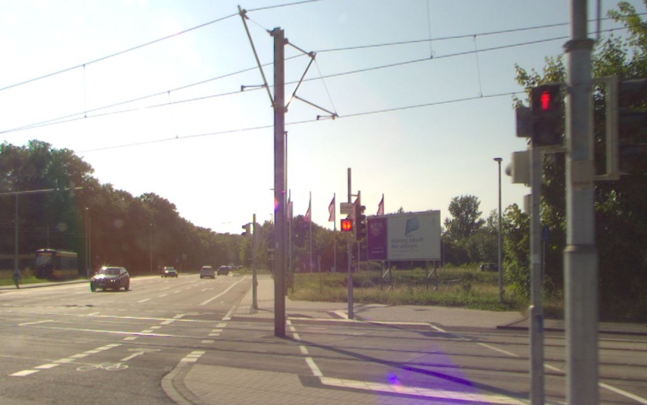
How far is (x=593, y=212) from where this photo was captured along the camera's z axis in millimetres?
5432

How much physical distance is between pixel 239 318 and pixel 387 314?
16.1ft

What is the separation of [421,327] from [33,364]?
32.7ft

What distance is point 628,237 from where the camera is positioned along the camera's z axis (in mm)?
20334

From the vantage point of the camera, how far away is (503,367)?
1000 centimetres

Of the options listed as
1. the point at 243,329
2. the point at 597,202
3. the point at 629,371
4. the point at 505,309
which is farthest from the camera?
the point at 505,309

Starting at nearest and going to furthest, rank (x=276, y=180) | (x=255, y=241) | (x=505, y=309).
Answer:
(x=276, y=180) → (x=505, y=309) → (x=255, y=241)

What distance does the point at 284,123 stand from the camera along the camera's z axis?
1520 cm

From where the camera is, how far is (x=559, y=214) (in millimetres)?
21863

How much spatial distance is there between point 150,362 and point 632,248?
1680cm

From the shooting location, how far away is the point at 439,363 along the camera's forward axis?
416 inches

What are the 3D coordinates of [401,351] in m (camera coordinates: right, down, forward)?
(1.55, 2.86, 12.01)

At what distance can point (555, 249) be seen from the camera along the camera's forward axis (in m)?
24.3

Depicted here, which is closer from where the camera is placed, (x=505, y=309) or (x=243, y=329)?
(x=243, y=329)

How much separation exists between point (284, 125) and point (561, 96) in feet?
33.3

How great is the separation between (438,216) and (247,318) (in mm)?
34429

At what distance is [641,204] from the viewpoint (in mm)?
19874

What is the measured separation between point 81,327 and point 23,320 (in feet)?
11.7

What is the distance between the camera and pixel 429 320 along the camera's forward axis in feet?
59.8

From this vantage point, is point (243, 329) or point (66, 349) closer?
point (66, 349)

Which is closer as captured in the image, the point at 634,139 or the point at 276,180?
the point at 634,139

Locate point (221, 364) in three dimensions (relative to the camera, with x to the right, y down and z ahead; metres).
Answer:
(-1.71, 2.61, 10.09)

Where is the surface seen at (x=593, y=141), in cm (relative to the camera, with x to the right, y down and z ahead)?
(239, -51, 548)
